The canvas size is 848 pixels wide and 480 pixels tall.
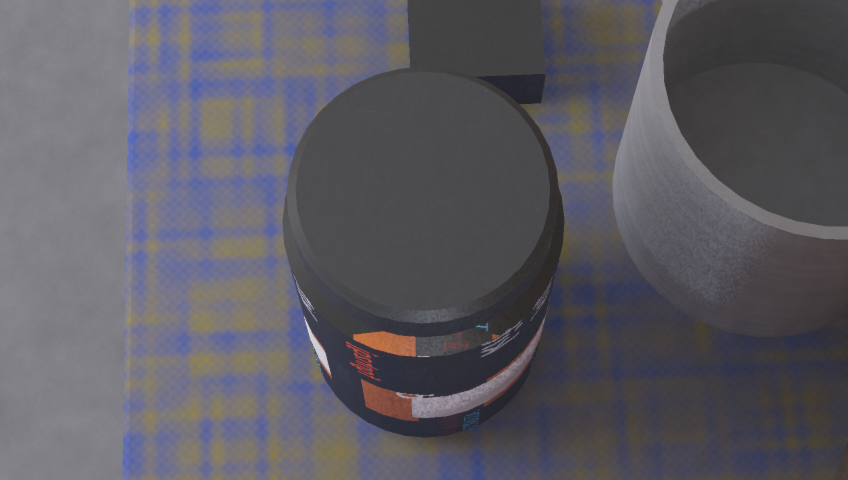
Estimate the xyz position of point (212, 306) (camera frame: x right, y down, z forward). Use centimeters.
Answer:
(-5.7, 1.8, 44.2)

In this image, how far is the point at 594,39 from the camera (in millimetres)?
466

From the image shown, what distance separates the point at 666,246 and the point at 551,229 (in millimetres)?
87

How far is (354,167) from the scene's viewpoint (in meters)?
0.335

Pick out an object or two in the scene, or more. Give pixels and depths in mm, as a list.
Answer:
- jar (424, 247): 330 mm

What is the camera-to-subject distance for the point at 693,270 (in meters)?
0.410

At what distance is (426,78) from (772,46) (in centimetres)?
14.5

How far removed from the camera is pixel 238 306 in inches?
17.39

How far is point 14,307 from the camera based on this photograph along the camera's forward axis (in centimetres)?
133.6

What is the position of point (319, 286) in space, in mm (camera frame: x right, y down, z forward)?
(-22, 10, 337)

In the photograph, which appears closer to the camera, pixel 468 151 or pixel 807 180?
pixel 468 151

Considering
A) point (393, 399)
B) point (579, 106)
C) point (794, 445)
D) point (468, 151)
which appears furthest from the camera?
point (579, 106)

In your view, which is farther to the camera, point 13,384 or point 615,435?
point 13,384

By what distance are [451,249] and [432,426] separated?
0.093 meters

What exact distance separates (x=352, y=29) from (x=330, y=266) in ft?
0.503

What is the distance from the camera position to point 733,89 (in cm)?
45.6

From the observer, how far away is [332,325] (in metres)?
0.345

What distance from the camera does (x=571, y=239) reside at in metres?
0.447
